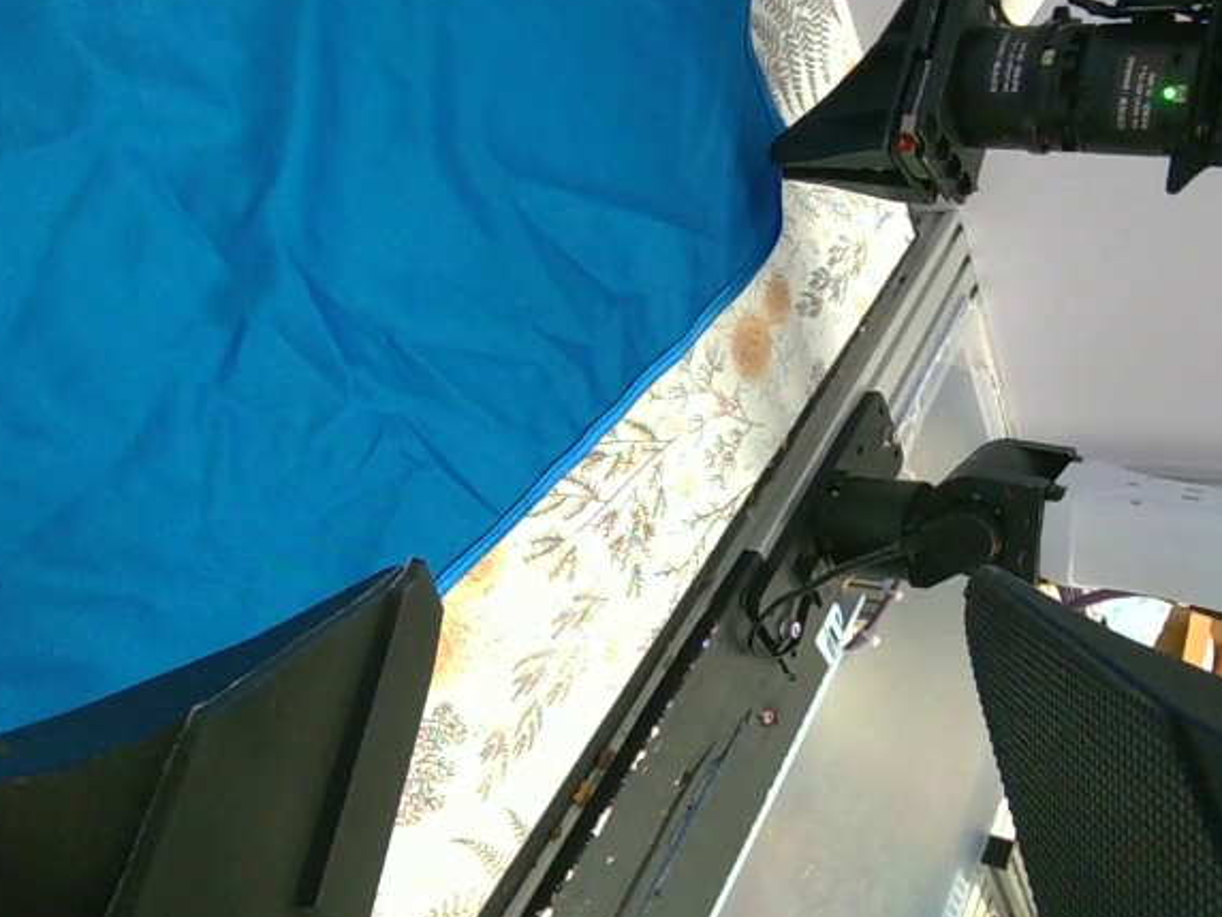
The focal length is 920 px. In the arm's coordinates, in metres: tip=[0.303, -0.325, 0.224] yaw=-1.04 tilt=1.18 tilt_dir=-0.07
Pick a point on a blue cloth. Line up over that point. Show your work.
Blue cloth: pixel (285, 214)
Going straight down, the gripper lands at: (140, 520)
Error right in the picture ~ 0.044 m
Error up in the picture ~ 0.101 m
Picture right, in the arm's axes = (cos(yaw), sin(yaw)) = (cos(-1.04), sin(-1.04)) = (0.506, -0.862)
Picture up, in the arm's axes = (-sin(yaw), cos(yaw)) = (0.862, 0.506)
Move = error right * picture right + error up * picture up = 0.044 * (0.506, -0.862) + 0.101 * (0.862, 0.506) = (0.109, 0.013) m
New position = tip + move = (0.303, -0.325) + (0.109, 0.013) = (0.412, -0.312) m
Length of the move = sqrt(0.109**2 + 0.013**2) = 0.110 m
Lined up before the move (within 0.02 m)? 0.110 >= 0.02, so no
